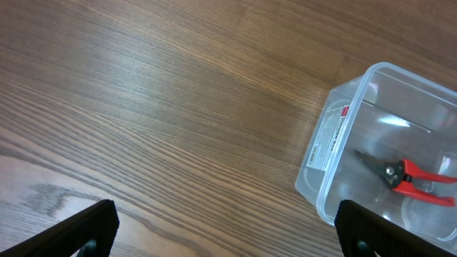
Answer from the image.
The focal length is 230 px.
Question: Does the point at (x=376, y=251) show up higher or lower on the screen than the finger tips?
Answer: lower

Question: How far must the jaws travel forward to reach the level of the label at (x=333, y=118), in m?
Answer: 0.179

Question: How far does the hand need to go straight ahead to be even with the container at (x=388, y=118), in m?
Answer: 0.252

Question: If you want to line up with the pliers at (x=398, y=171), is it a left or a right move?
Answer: right

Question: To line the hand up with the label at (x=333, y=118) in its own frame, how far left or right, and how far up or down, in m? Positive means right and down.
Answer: 0.124, 0.036

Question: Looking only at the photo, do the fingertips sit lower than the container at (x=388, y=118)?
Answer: yes

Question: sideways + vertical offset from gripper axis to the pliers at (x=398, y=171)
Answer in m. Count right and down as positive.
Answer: 0.247, 0.129

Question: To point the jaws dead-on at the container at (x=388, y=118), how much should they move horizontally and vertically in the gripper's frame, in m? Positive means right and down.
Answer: 0.243, 0.066

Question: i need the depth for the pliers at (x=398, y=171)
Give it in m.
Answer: 0.332

